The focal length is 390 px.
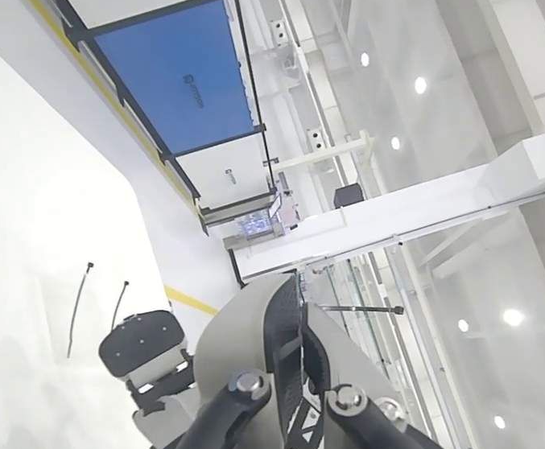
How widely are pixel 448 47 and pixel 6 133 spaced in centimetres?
374.9

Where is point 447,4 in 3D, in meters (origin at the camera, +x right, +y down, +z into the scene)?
(1.456, -1.824, 3.391)

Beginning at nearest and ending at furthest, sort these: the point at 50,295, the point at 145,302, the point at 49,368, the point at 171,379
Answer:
the point at 171,379
the point at 49,368
the point at 50,295
the point at 145,302

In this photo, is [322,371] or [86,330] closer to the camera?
[322,371]

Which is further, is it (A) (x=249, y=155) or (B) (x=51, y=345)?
(A) (x=249, y=155)

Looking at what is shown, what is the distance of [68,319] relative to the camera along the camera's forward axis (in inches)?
16.14

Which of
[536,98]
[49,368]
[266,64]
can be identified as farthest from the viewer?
[266,64]

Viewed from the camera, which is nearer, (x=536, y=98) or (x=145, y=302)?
(x=145, y=302)

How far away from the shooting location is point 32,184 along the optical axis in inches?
17.19

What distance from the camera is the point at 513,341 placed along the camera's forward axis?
10.805 ft

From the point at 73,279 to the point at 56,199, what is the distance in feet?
0.33

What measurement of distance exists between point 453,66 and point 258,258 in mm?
2373

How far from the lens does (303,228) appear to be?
3.50m

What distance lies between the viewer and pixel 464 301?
3939mm

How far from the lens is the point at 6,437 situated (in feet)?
0.86

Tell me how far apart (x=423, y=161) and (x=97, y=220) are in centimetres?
403.0

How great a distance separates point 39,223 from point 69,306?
0.10 m

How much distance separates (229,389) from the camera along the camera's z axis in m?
0.09

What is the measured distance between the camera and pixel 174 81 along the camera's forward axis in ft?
8.30

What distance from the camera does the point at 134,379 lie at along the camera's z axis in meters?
0.25

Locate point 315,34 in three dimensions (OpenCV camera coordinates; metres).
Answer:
(0.576, -2.450, 5.393)

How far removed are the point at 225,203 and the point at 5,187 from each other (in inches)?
148.45

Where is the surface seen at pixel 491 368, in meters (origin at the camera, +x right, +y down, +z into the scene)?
(2.297, 1.472, 3.631)
